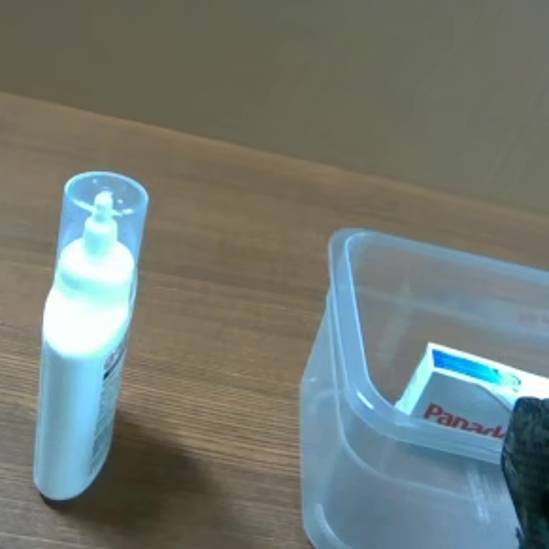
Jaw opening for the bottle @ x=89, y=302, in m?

0.029 m

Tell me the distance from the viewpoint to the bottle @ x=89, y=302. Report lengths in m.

0.212 m

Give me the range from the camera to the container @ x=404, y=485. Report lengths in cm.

21.6 cm

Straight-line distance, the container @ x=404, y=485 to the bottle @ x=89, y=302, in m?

0.129 m

